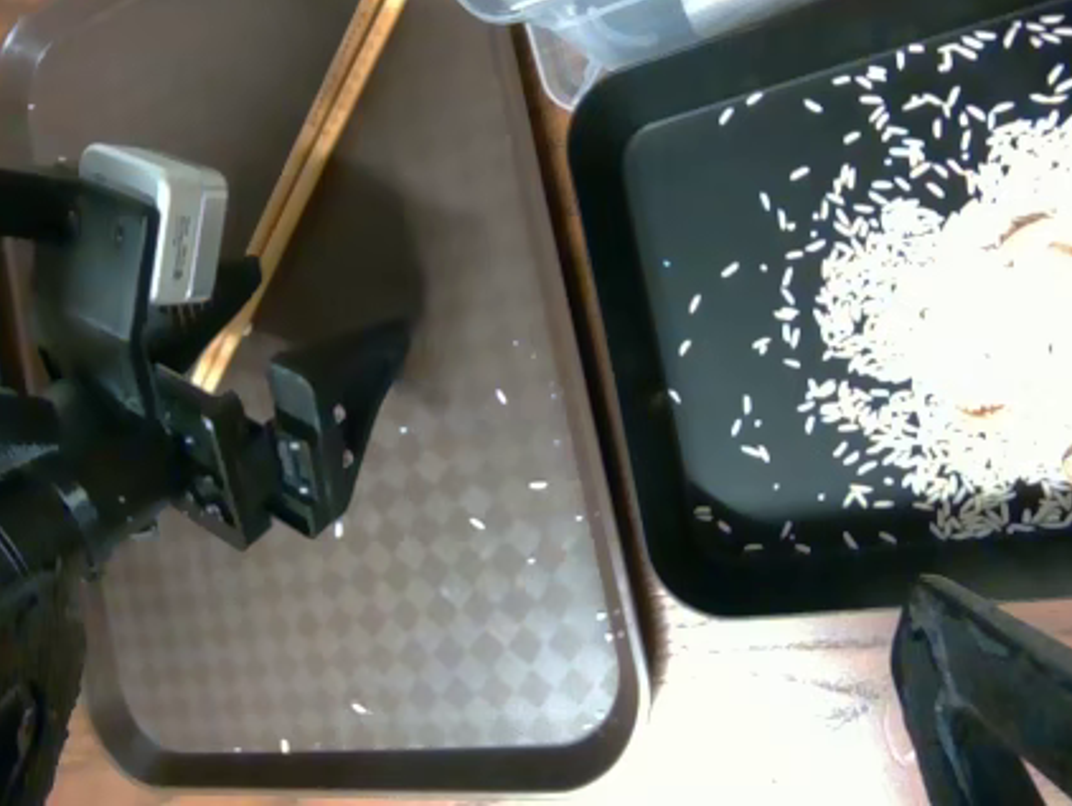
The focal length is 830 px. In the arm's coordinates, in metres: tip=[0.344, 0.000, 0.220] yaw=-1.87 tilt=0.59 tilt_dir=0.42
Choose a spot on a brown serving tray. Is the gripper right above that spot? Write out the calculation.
Brown serving tray: at (511, 705)
Spot straight below the gripper: (732, 444)
Gap right in the picture: about -0.088 m
Gap up in the picture: about -0.113 m
Picture right, in the arm's axes = (cos(yaw), sin(yaw)) = (cos(-1.87), sin(-1.87)) = (-0.295, -0.956)
Picture up, in the arm's axes = (-sin(yaw), cos(yaw)) = (0.956, -0.295)
Move = gap right * picture right + gap up * picture up = -0.088 * (-0.295, -0.956) + (-0.113) * (0.956, -0.295) = (-0.082, 0.117) m
Goal = tip + move = (0.344, 0.000) + (-0.082, 0.117) = (0.262, 0.117) m
Length of the move = sqrt((-0.082)^2 + 0.117^2) = 0.143 m
Lined up (within 0.02 m)? 0.143 >= 0.02, so no
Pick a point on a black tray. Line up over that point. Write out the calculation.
Black tray: at (689, 530)
Spot straight below the gripper: (732, 444)
Gap right in the picture: about -0.016 m
Gap up in the picture: about -0.033 m
Picture right, in the arm's axes = (cos(yaw), sin(yaw)) = (cos(-1.87), sin(-1.87)) = (-0.295, -0.956)
Picture up, in the arm's axes = (-sin(yaw), cos(yaw)) = (0.956, -0.295)
Move = gap right * picture right + gap up * picture up = -0.016 * (-0.295, -0.956) + (-0.033) * (0.956, -0.295) = (-0.027, 0.025) m
Goal = tip + move = (0.344, 0.000) + (-0.027, 0.025) = (0.317, 0.025) m
Length of the move = sqrt((-0.027)^2 + 0.025^2) = 0.037 m
Lined up to begin with (within 0.02 m)? 0.037 >= 0.02, so no
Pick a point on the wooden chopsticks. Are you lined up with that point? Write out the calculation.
Wooden chopsticks: at (328, 100)
Spot straight below the gripper: (732, 444)
Gap right in the picture: about -0.174 m
Gap up in the picture: about 0.145 m
Picture right, in the arm's axes = (cos(yaw), sin(yaw)) = (cos(-1.87), sin(-1.87)) = (-0.295, -0.956)
Picture up, in the arm's axes = (-sin(yaw), cos(yaw)) = (0.956, -0.295)
Move = gap right * picture right + gap up * picture up = -0.174 * (-0.295, -0.956) + 0.145 * (0.956, -0.295) = (0.190, 0.124) m
Goal = tip + move = (0.344, 0.000) + (0.190, 0.124) = (0.534, 0.124) m
Length of the move = sqrt(0.190^2 + 0.124^2) = 0.227 m
Lined up (within 0.02 m)? 0.227 >= 0.02, so no
